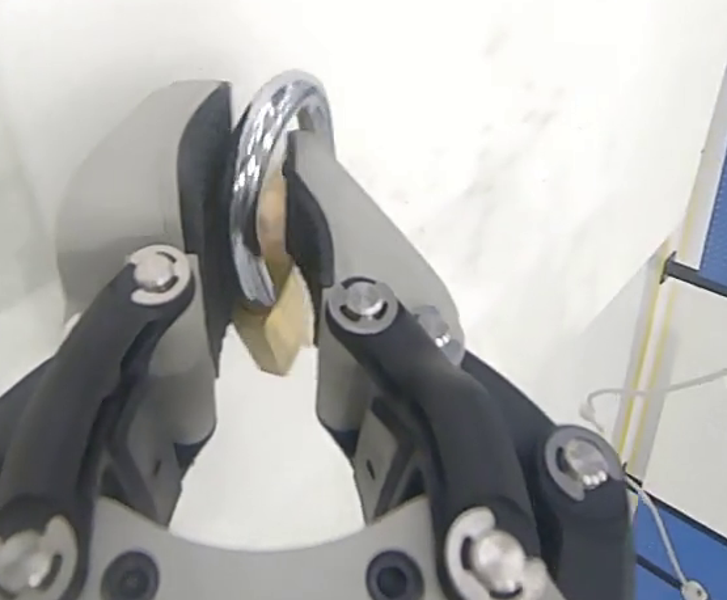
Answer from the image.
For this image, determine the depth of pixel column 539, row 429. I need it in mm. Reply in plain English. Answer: 93 mm.
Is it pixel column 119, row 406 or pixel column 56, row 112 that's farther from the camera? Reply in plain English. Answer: It would be pixel column 56, row 112.
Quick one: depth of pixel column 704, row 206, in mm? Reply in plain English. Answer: Pixel column 704, row 206 sits about 2972 mm away.
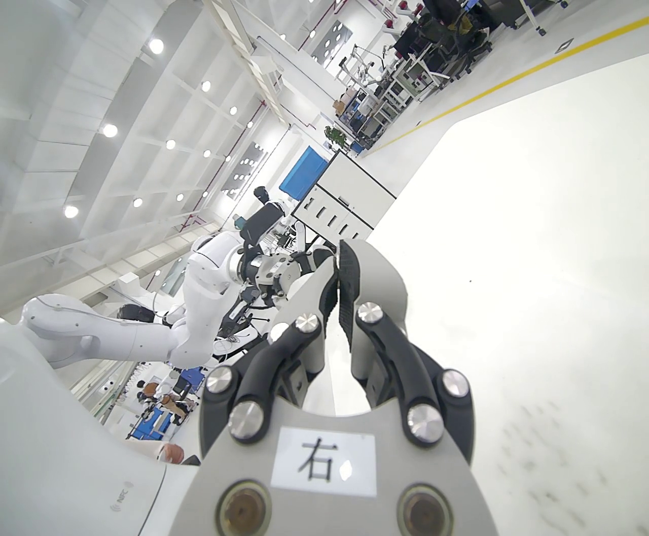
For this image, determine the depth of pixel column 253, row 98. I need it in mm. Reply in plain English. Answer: 5558 mm.
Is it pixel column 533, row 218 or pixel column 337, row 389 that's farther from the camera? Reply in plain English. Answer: It would be pixel column 337, row 389.
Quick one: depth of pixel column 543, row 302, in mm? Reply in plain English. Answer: Pixel column 543, row 302 sits about 198 mm away.
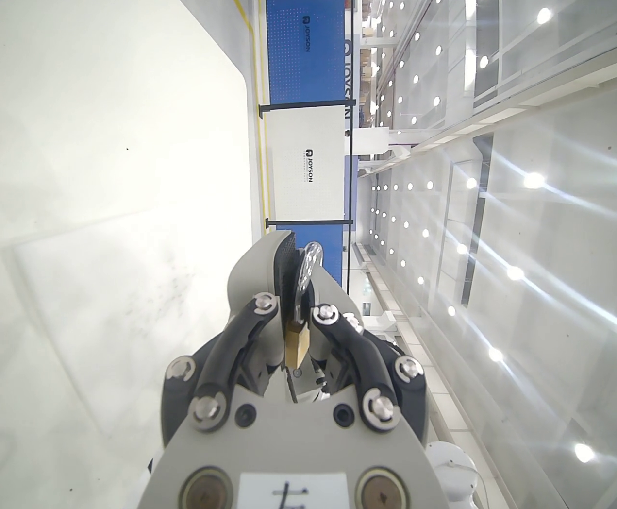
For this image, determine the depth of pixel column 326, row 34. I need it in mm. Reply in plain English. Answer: 2411 mm.
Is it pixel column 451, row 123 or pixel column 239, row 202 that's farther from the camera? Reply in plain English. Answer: It would be pixel column 451, row 123.
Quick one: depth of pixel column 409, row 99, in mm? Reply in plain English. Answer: Pixel column 409, row 99 sits about 5320 mm away.
